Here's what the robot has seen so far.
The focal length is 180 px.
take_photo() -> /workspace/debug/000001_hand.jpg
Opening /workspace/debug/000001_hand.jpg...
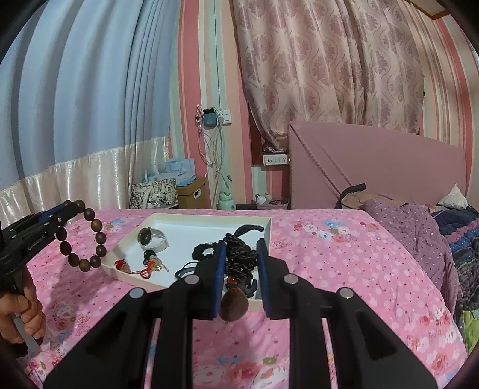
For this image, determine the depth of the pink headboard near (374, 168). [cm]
90.5
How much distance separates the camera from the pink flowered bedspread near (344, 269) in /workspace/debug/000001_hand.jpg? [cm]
27.3
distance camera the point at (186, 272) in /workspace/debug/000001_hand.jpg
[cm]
30.8
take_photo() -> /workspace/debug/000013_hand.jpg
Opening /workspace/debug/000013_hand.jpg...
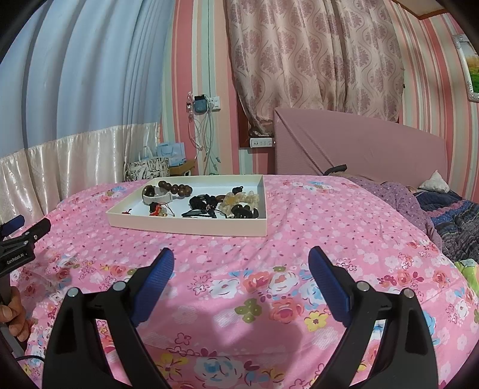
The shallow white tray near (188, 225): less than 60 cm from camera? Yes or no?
yes
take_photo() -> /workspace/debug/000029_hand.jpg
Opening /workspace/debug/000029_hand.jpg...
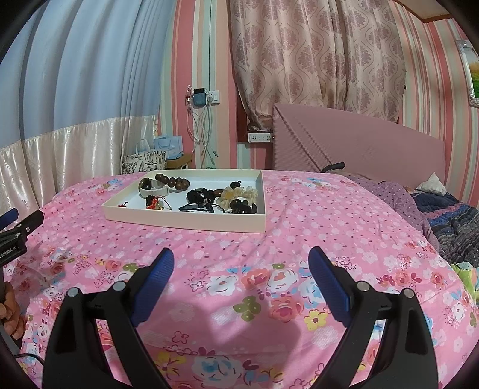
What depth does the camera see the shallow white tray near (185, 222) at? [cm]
29.3
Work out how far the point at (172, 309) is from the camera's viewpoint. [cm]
15.4
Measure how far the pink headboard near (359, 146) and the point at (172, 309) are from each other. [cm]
131.7
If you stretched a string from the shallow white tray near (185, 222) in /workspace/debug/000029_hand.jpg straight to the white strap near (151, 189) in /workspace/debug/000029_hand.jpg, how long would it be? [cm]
18.9
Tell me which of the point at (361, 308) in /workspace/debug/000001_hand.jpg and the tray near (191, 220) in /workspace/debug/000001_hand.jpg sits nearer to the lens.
point at (361, 308) in /workspace/debug/000001_hand.jpg
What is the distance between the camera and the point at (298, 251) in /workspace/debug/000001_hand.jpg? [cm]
34.0
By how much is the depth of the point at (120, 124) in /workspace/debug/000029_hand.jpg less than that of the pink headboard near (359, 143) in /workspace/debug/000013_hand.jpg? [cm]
36.7
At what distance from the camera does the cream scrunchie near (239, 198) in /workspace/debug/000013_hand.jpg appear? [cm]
37.1
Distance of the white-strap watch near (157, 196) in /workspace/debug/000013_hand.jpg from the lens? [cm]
42.6
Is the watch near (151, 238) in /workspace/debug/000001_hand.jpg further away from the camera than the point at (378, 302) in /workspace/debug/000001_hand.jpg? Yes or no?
yes
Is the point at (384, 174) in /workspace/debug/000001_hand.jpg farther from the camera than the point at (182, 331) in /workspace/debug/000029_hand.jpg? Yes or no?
yes
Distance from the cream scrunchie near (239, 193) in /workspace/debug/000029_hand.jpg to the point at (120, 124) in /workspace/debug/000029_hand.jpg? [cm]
68.9
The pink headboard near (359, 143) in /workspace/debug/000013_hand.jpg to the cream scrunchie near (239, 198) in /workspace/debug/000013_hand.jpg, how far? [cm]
109.5
